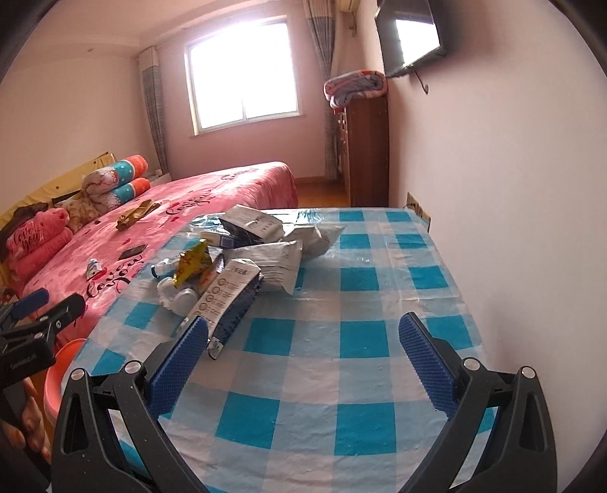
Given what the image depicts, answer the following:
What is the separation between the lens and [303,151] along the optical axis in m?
2.63

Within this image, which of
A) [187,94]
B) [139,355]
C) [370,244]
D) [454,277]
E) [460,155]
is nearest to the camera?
[139,355]

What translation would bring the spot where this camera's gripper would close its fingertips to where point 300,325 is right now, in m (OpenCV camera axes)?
(-0.007, 0.056, 0.153)

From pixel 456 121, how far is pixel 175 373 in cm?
88.6

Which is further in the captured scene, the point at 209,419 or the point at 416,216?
the point at 416,216

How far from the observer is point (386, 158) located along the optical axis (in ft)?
5.14

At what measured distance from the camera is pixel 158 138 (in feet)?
8.03

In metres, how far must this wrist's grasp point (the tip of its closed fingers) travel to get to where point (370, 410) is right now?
0.14

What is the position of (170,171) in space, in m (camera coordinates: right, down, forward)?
(-1.937, -1.133, 2.798)

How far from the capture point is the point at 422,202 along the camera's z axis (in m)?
1.03

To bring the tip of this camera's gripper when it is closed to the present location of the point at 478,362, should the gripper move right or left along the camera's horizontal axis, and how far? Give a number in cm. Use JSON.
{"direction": "right", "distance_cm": 6.1}

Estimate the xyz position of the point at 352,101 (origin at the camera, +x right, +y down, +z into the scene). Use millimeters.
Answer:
(318, -1029, 1341)

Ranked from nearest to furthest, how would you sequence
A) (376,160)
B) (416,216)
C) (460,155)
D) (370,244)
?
(370,244) → (416,216) → (460,155) → (376,160)

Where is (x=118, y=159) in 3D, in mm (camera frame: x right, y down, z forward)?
(-2330, -1136, 2034)

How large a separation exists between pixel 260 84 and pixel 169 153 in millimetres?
1560

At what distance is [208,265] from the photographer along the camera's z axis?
0.37m

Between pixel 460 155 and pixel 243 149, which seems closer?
pixel 460 155

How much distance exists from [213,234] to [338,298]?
9.27 inches

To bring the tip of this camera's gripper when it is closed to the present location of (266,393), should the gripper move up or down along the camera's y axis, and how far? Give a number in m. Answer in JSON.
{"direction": "down", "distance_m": 0.109}

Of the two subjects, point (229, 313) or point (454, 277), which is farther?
point (454, 277)

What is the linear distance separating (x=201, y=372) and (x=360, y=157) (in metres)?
1.67

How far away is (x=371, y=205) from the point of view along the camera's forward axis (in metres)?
1.78

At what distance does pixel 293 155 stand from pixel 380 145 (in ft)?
4.57

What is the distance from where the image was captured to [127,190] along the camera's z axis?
166.5 cm

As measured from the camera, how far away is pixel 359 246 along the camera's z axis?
0.42 m

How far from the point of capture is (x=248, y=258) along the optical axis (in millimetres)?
351

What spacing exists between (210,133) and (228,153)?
39.4 centimetres
